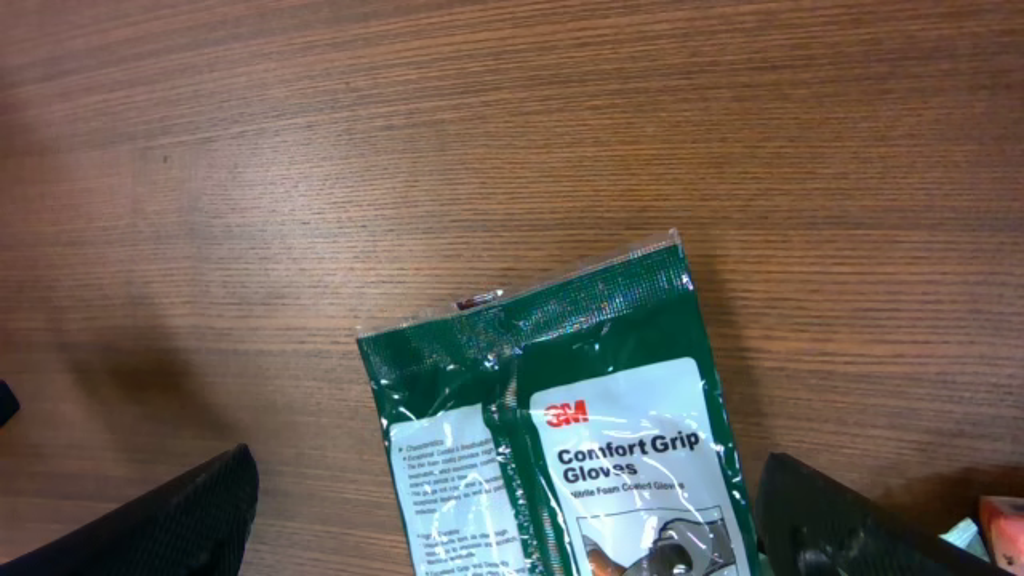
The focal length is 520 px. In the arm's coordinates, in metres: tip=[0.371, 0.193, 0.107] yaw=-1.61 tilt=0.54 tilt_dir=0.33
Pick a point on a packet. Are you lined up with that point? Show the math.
Packet: at (564, 458)
Where the gripper would land: (563, 402)
Error right in the picture ~ 0.000 m
Error up in the picture ~ -0.020 m
Picture right, in the arm's axes = (cos(yaw), sin(yaw)) = (cos(-1.61), sin(-1.61)) = (-0.039, -0.999)
Picture up, in the arm's axes = (-sin(yaw), cos(yaw)) = (0.999, -0.039)
Move = error right * picture right + error up * picture up = 0.000 * (-0.039, -0.999) + (-0.020) * (0.999, -0.039) = (-0.020, 0.001) m
Goal = tip + move = (0.371, 0.193) + (-0.020, 0.001) = (0.351, 0.194) m
Length of the move = sqrt((-0.020)**2 + 0.001**2) = 0.02002 m
Lined up (within 0.02 m)? 0.02002 >= 0.02, so no
